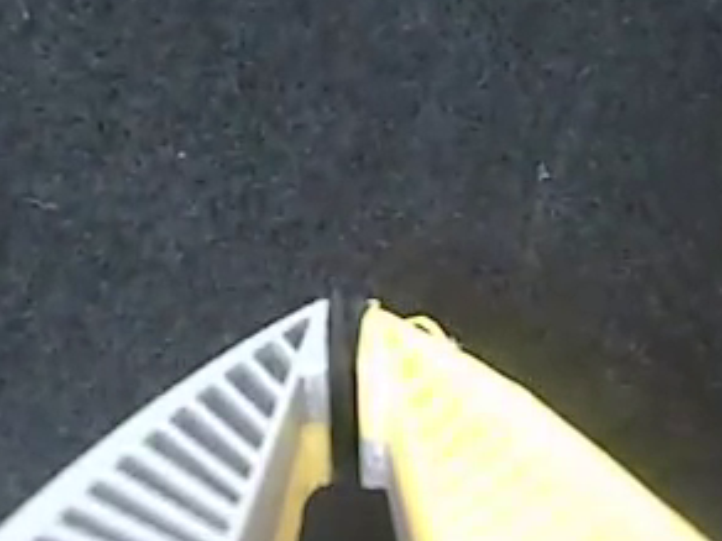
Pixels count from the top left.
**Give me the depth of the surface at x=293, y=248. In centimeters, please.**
15.9

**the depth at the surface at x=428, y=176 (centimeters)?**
16.3

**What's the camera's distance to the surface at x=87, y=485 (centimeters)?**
10.5

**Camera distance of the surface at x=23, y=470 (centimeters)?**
15.1

